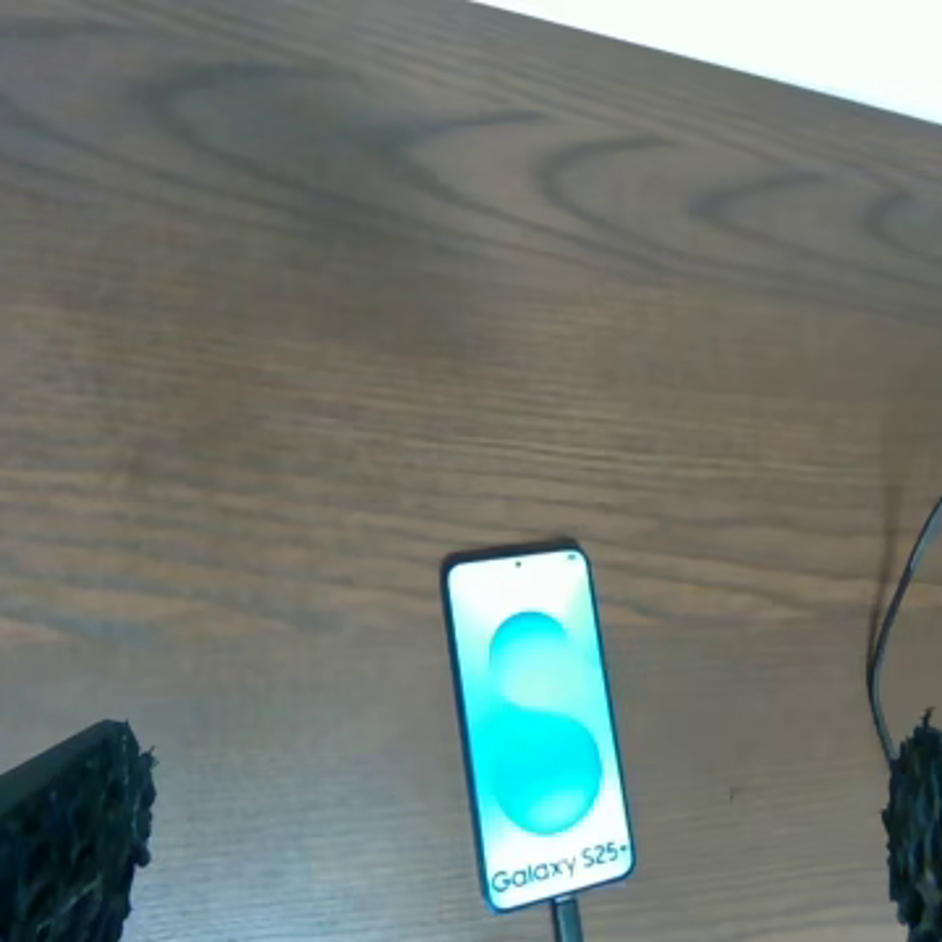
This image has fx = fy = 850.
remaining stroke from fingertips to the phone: 251 millimetres
